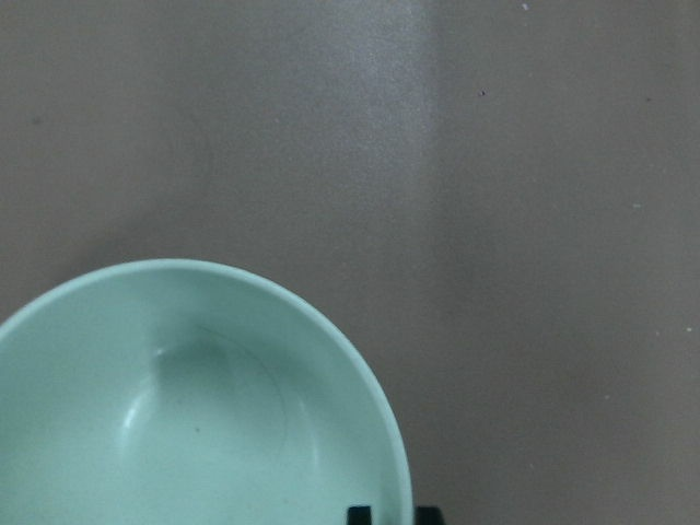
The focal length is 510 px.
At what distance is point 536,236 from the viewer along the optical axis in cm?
20.3

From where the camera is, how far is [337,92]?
0.687 feet

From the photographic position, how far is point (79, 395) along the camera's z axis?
0.562 feet

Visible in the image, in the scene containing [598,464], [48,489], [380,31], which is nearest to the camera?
[48,489]

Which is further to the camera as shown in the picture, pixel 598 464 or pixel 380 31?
pixel 380 31

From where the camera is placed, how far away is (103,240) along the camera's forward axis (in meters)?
0.200

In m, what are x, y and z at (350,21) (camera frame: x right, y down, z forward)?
(0.000, -0.101, 0.213)

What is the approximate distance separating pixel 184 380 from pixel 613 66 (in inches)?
8.46

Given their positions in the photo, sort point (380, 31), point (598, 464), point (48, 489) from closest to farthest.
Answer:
point (48, 489)
point (598, 464)
point (380, 31)

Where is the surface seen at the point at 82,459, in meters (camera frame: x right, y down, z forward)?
(-0.094, 0.069, 0.176)

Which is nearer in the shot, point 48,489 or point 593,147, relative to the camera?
point 48,489

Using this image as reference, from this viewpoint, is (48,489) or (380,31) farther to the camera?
(380,31)

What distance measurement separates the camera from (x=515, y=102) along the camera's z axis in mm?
210

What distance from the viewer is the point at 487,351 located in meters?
0.197

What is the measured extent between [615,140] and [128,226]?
0.201 meters

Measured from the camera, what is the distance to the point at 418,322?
19.8cm

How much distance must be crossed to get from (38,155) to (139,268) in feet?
0.324

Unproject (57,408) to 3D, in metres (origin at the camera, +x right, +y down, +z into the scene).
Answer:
(-0.097, 0.049, 0.167)

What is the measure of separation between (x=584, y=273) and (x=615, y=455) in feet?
0.231

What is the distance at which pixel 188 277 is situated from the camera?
150 millimetres

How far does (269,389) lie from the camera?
18.8cm

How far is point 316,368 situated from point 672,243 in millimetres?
151
